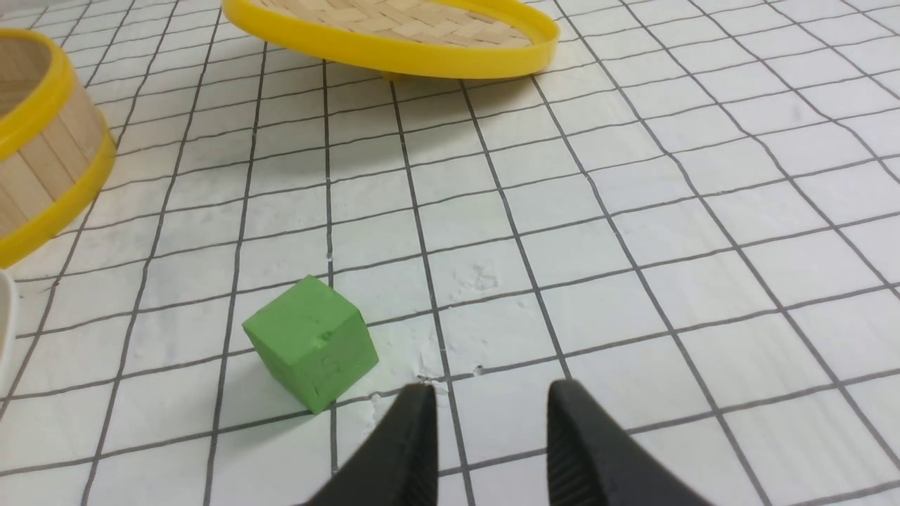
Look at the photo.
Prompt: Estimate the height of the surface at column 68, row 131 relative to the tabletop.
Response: Around 4.0 cm.

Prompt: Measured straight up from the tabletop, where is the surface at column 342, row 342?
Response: Around 2.6 cm.

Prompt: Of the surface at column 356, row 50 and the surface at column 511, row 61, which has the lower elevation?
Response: The surface at column 511, row 61.

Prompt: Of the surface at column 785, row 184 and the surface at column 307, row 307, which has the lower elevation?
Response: The surface at column 785, row 184.

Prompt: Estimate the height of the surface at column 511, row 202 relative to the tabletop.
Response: Around 0.0 cm.

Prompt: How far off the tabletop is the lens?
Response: Around 21.4 cm.

